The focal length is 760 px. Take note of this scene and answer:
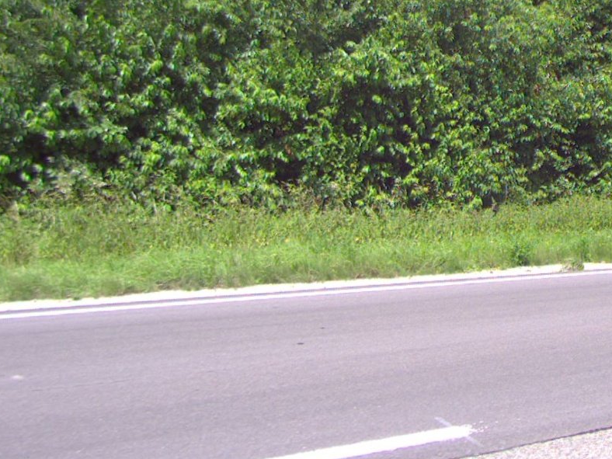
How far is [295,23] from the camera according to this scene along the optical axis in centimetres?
1303

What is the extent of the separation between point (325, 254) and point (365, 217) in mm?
2503

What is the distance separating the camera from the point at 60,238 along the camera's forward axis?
32.1ft

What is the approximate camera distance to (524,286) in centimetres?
806

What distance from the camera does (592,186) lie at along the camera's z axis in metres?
14.7

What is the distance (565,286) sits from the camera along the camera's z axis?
310 inches

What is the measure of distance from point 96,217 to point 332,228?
3.09m

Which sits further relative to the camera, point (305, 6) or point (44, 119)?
point (305, 6)

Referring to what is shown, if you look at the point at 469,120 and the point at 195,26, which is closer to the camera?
the point at 195,26

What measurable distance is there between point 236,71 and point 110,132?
2433mm

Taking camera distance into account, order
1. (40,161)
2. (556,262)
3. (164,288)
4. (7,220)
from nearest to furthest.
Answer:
1. (164,288)
2. (556,262)
3. (7,220)
4. (40,161)

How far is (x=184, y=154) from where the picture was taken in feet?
40.5

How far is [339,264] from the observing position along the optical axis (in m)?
9.15

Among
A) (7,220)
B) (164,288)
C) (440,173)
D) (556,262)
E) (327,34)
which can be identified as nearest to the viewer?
(164,288)

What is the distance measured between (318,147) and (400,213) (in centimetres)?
172

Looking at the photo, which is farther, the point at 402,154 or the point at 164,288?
the point at 402,154

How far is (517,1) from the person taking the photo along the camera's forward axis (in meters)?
14.4

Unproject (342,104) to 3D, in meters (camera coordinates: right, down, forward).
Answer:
(0.63, -2.04, 12.96)

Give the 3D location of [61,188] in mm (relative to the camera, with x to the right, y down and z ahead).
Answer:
(-2844, -496, 9701)

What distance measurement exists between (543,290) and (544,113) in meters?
7.52

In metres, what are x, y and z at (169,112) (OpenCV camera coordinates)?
(-2.10, -1.80, 12.45)

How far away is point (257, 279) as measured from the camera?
28.6 ft

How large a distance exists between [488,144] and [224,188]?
17.5ft
